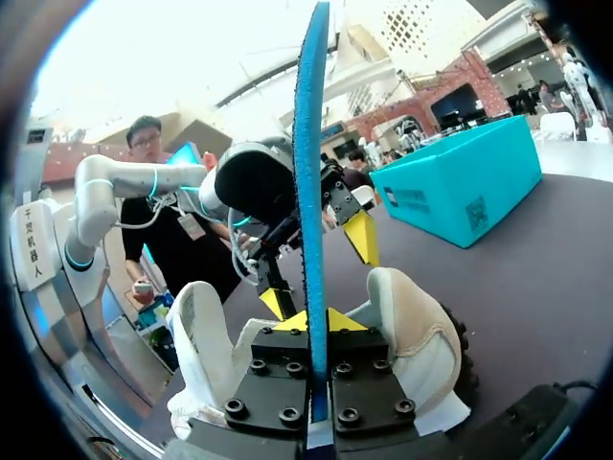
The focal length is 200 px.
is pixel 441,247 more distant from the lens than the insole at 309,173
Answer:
yes
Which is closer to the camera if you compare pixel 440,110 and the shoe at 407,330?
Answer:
The shoe at 407,330 is closer.
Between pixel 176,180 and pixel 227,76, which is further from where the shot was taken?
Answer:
That's pixel 227,76.
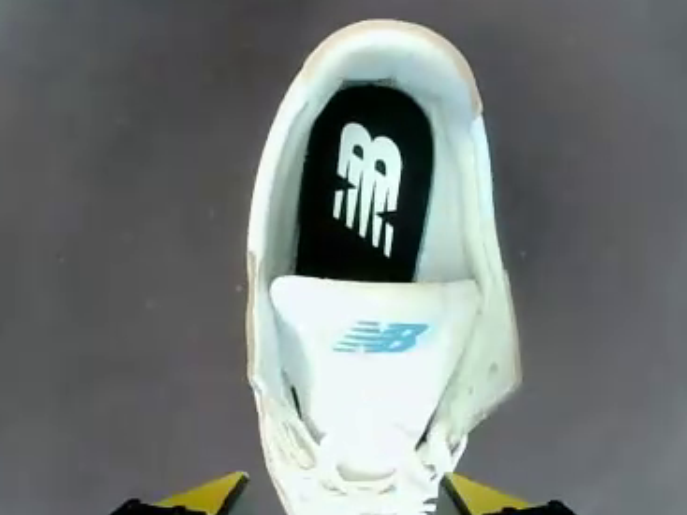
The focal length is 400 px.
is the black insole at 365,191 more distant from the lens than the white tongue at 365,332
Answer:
yes
